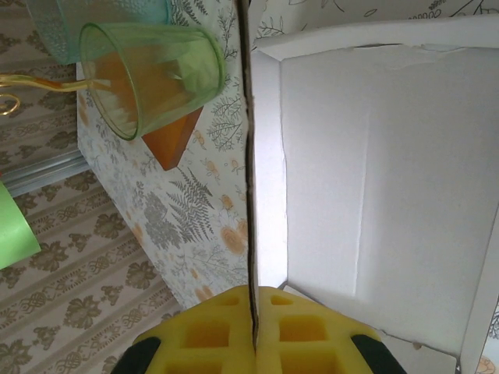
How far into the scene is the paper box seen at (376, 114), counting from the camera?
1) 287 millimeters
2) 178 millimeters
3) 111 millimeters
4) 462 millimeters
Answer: 2)
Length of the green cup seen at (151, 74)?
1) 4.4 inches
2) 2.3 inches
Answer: 1)
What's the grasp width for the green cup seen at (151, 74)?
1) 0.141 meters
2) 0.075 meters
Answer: 2)
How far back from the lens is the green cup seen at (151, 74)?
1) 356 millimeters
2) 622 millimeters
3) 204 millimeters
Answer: 3)
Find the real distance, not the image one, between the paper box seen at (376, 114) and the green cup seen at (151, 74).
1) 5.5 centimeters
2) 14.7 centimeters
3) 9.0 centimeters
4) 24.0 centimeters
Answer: 2)
